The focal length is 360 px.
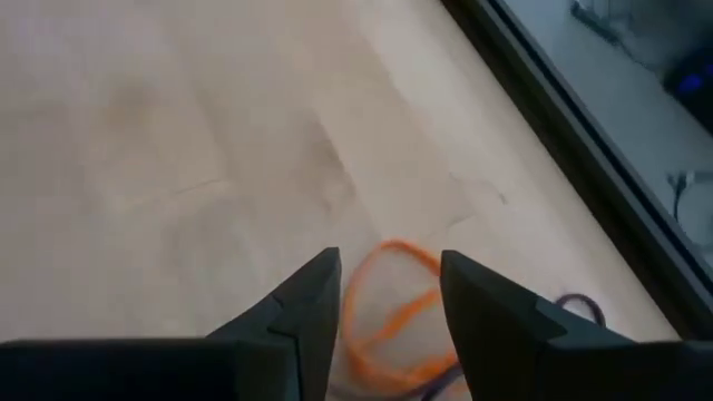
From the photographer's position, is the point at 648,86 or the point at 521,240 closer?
the point at 521,240

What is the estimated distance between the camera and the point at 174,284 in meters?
0.13

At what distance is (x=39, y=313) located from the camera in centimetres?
11.7

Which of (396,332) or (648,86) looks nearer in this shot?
(396,332)

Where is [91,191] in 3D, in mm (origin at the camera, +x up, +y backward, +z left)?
(4, -135, 102)

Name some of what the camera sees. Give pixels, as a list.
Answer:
- orange rubber band [388,305]

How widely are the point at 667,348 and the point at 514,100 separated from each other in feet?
0.63

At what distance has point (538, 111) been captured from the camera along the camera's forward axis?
0.651 ft

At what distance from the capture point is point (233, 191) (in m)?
0.15

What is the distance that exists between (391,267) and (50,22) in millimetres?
185

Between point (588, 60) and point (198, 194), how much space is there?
2.02 meters

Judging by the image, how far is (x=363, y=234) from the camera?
0.15 metres

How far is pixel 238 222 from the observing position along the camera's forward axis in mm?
144

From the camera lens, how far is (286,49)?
0.607ft

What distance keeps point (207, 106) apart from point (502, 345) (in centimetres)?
15.0

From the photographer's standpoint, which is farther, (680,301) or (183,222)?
(680,301)

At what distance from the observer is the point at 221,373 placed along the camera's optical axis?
35 mm

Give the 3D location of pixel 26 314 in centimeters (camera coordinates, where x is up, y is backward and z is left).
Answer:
(-3.6, -11.6, 10.8)
